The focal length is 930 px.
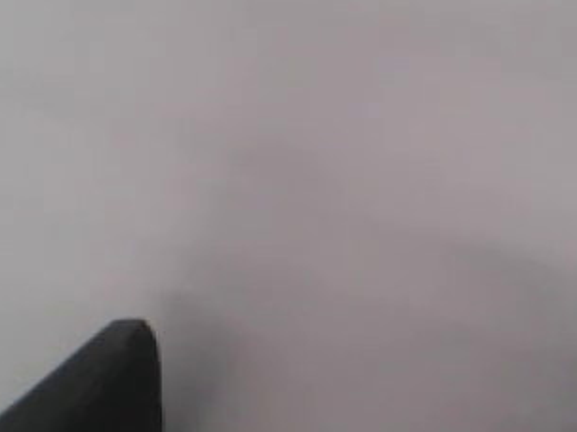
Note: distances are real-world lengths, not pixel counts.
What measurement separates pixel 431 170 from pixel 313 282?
0.025 meters

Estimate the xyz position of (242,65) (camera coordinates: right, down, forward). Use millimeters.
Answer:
(-7, -24, 151)

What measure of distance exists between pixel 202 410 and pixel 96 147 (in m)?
0.044

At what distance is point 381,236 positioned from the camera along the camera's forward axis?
0.140 meters

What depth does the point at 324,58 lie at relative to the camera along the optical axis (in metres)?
0.151

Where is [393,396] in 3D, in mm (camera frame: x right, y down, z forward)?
(15, 25, 133)

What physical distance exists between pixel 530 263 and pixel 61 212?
7.1 centimetres

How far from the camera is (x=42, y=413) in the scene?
9.6 centimetres

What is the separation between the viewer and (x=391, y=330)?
0.136 meters

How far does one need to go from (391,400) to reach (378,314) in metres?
0.012

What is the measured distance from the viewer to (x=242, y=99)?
149mm

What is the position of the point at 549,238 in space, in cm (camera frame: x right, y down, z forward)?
(3.9, 0.4, 13.8)

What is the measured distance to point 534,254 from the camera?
0.451 ft

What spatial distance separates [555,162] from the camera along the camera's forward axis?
14.2cm

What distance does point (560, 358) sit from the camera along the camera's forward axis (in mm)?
132

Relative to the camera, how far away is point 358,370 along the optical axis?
134mm

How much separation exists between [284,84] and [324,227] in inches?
0.98
